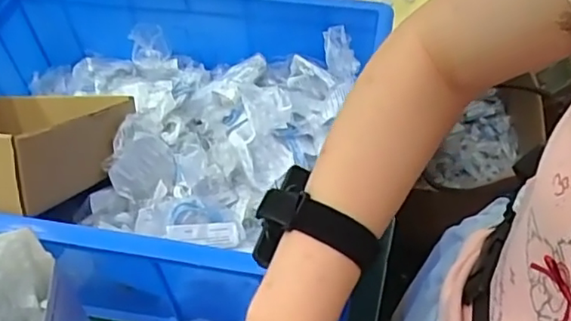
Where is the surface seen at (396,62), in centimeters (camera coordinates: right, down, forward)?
(6.7, -5.9, 34.4)

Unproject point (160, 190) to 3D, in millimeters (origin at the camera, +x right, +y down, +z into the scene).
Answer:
(-125, 30, 590)

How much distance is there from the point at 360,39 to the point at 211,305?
329 millimetres

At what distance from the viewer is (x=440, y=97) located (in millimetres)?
341

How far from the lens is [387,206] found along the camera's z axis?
13.60 inches

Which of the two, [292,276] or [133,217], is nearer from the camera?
[292,276]

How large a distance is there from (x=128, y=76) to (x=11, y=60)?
14.1cm

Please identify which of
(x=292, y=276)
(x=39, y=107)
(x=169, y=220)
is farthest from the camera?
(x=39, y=107)

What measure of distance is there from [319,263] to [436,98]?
119 millimetres

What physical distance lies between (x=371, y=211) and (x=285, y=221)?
52 millimetres

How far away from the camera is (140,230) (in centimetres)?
57.6

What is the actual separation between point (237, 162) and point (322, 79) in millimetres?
137

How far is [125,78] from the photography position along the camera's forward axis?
708mm

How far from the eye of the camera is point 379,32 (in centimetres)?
63.7

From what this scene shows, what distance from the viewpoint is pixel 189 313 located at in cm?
56.0

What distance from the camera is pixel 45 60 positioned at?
0.76 m

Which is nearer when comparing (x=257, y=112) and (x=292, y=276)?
(x=292, y=276)

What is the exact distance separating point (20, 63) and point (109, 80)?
125 mm

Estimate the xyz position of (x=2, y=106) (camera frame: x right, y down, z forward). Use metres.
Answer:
(-0.319, -0.062, 0.668)

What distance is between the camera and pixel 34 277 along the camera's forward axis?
0.44 metres

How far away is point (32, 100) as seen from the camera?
66.5cm

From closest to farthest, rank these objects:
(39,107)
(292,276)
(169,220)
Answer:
(292,276)
(169,220)
(39,107)

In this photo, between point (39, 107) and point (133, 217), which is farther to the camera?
point (39, 107)
